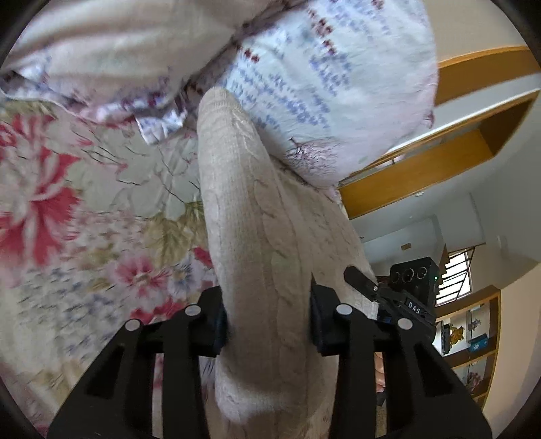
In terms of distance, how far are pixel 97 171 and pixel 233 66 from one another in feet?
0.528

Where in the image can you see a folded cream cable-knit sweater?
(257,236)

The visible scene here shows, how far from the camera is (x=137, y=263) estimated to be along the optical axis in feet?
0.377

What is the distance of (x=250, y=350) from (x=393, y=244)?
5060 millimetres

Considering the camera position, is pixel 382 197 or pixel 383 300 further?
pixel 382 197

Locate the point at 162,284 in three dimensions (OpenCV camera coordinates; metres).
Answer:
(-0.073, 0.043, 0.125)

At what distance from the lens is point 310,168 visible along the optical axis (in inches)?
13.84

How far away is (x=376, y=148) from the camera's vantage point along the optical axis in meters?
0.343

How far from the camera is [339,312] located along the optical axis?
77mm

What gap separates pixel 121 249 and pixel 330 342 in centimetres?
12.9

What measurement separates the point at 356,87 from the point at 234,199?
0.772 ft

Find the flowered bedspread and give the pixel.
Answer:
[85, 220]

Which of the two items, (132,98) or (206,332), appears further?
(132,98)

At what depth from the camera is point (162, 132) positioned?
15.9 cm

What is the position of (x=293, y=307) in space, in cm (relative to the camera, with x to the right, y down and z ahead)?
(1.2, 4.1, 9.1)

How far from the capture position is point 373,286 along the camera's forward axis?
19.5 centimetres

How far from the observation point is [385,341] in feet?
0.202

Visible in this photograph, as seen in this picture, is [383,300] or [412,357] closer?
[412,357]

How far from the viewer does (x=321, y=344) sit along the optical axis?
0.224 ft

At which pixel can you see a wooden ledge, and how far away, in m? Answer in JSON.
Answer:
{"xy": [423, 169], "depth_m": 1.276}
